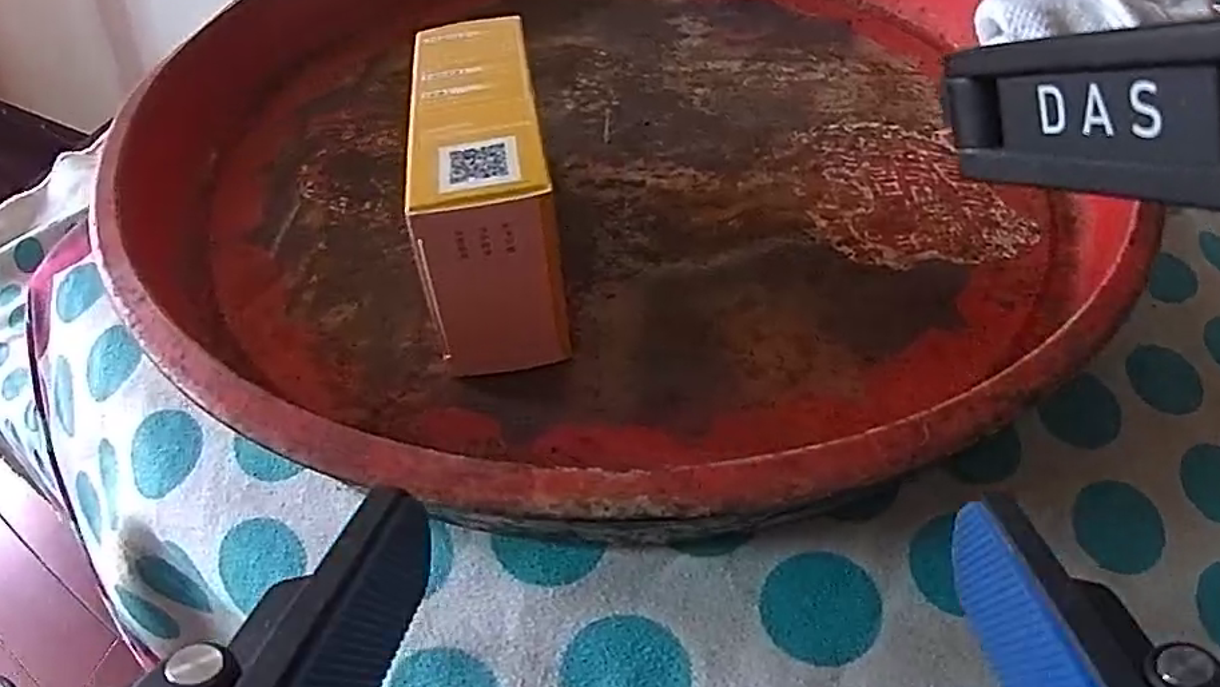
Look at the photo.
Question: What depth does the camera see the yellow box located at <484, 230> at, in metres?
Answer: 0.161 metres

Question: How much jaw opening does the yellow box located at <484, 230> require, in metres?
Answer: 0.030 metres

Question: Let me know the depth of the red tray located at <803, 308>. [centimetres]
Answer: 20.9 centimetres

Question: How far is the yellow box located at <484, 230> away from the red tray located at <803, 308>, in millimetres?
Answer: 87 millimetres

